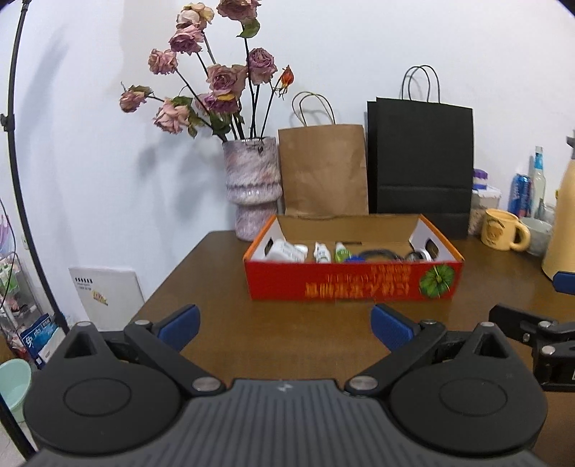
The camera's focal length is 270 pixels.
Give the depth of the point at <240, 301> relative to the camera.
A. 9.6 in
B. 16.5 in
B.
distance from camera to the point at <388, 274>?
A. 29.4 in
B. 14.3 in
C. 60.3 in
B.
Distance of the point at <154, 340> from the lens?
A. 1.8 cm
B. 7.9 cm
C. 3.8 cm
B.
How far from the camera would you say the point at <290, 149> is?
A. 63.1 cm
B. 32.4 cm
A.
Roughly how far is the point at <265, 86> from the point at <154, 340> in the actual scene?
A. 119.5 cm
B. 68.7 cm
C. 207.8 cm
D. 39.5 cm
B.
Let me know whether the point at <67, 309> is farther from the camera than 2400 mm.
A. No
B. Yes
A.
